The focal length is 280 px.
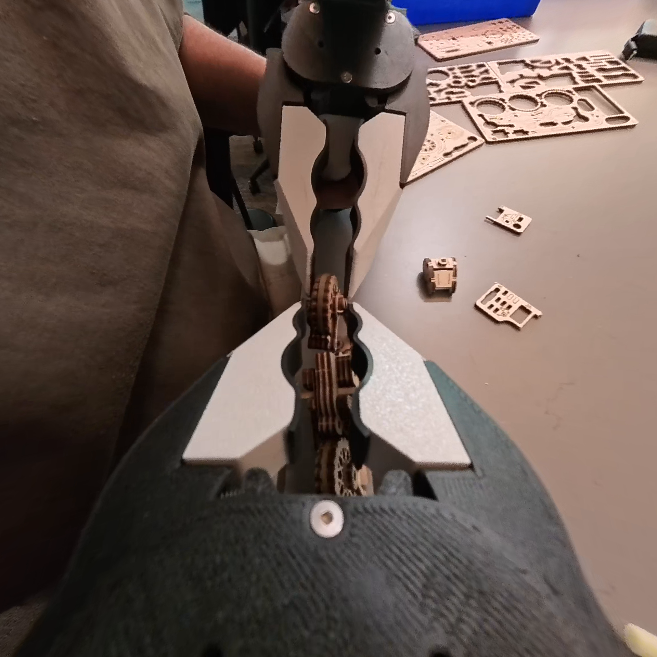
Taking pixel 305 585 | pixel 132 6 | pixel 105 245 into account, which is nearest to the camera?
pixel 305 585

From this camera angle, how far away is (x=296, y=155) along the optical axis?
0.486ft

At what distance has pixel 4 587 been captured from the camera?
0.115m

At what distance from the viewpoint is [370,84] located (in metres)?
0.148

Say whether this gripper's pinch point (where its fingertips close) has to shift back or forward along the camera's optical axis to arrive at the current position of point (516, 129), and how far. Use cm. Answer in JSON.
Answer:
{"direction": "forward", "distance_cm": 15.6}

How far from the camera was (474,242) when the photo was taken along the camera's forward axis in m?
0.240

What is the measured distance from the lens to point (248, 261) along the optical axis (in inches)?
9.58

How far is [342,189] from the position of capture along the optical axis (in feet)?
0.683

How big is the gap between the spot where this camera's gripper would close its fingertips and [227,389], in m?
0.084

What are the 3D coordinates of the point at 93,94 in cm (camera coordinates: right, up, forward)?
(-10.7, 10.7, 12.6)

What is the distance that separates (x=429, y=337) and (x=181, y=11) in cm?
33.1

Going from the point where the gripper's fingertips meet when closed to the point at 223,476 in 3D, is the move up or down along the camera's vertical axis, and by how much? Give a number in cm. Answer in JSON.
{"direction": "down", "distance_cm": 4.7}

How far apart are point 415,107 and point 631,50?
476 millimetres

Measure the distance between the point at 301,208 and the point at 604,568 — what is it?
0.776 ft

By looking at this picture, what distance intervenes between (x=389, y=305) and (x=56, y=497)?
0.208 metres

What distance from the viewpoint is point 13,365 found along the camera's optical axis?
9.3cm

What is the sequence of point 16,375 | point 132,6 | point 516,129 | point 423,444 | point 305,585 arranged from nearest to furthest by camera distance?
point 305,585
point 423,444
point 16,375
point 132,6
point 516,129

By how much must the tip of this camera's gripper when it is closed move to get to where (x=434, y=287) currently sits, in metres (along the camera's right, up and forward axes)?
(0.080, 0.017, 0.057)

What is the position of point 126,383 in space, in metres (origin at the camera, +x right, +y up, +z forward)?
(-0.091, -0.025, 0.125)

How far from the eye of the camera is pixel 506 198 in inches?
10.34

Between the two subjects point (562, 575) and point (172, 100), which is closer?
point (562, 575)

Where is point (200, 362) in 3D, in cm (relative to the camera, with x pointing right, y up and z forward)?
(-8.5, -2.2, 18.3)

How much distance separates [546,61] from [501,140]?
0.682 ft

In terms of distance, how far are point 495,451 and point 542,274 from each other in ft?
0.706

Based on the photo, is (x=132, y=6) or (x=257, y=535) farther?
(x=132, y=6)

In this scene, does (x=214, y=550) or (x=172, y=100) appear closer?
(x=214, y=550)

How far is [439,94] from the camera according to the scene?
0.353 m
